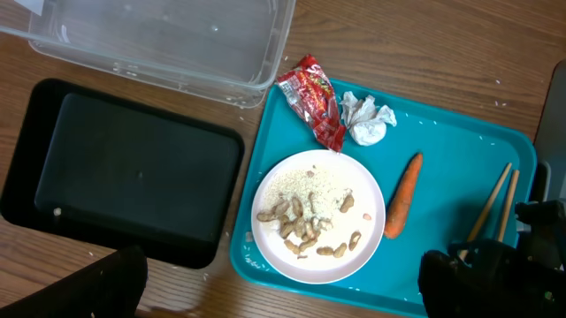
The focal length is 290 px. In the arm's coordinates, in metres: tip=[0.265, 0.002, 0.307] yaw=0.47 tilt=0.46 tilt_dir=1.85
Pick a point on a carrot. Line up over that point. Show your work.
Carrot: pixel (398, 212)
Spot straight below the gripper: (262, 184)
Offset right in the picture ≈ 0.189 m
Offset up in the picture ≈ -0.039 m
Picture right, in the arm's axes = (cos(yaw), sin(yaw)) = (cos(0.47), sin(0.47)) = (0.892, 0.453)
Picture up, in the arm's axes = (-sin(yaw), cos(yaw)) = (-0.453, 0.892)
Move = offset right * picture right + offset up * picture up = 0.189 * (0.892, 0.453) + (-0.039) * (-0.453, 0.892) = (0.186, 0.051) m
New position = tip + move = (0.265, 0.002) + (0.186, 0.051) = (0.451, 0.053) m
Distance to move = sqrt(0.186^2 + 0.051^2) = 0.193 m
Already lined up (within 0.02 m)? 0.193 >= 0.02, so no
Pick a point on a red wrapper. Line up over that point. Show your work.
Red wrapper: pixel (305, 87)
Spot straight below the gripper: (262, 184)
Offset right in the picture ≈ 0.056 m
Offset up in the picture ≈ 0.131 m
Picture right, in the arm's axes = (cos(yaw), sin(yaw)) = (cos(0.47), sin(0.47)) = (0.892, 0.453)
Picture up, in the arm's axes = (-sin(yaw), cos(yaw)) = (-0.453, 0.892)
Move = offset right * picture right + offset up * picture up = 0.056 * (0.892, 0.453) + 0.131 * (-0.453, 0.892) = (-0.009, 0.142) m
New position = tip + move = (0.265, 0.002) + (-0.009, 0.142) = (0.256, 0.144) m
Distance to move = sqrt((-0.009)^2 + 0.142^2) = 0.142 m
Already lined up (within 0.02 m)? 0.142 >= 0.02, so no
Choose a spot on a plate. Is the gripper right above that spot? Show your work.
Plate: pixel (334, 269)
Spot straight below the gripper: (262, 184)
Offset right in the picture ≈ 0.103 m
Offset up in the picture ≈ -0.123 m
Picture right, in the arm's axes = (cos(yaw), sin(yaw)) = (cos(0.47), sin(0.47)) = (0.892, 0.453)
Picture up, in the arm's axes = (-sin(yaw), cos(yaw)) = (-0.453, 0.892)
Move = offset right * picture right + offset up * picture up = 0.103 * (0.892, 0.453) + (-0.123) * (-0.453, 0.892) = (0.148, -0.063) m
New position = tip + move = (0.265, 0.002) + (0.148, -0.063) = (0.413, -0.061) m
Distance to move = sqrt(0.148^2 + (-0.063)^2) = 0.161 m
Lined up (within 0.02 m)? 0.161 >= 0.02, so no
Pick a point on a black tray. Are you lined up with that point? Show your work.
Black tray: pixel (120, 162)
Spot straight below the gripper: (262, 184)
Offset right in the picture ≈ -0.195 m
Offset up in the picture ≈ 0.026 m
Picture right, in the arm's axes = (cos(yaw), sin(yaw)) = (cos(0.47), sin(0.47)) = (0.892, 0.453)
Picture up, in the arm's axes = (-sin(yaw), cos(yaw)) = (-0.453, 0.892)
Move = offset right * picture right + offset up * picture up = -0.195 * (0.892, 0.453) + 0.026 * (-0.453, 0.892) = (-0.186, -0.065) m
New position = tip + move = (0.265, 0.002) + (-0.186, -0.065) = (0.079, -0.063) m
Distance to move = sqrt((-0.186)^2 + (-0.065)^2) = 0.197 m
Lined up (within 0.02 m)? 0.197 >= 0.02, so no
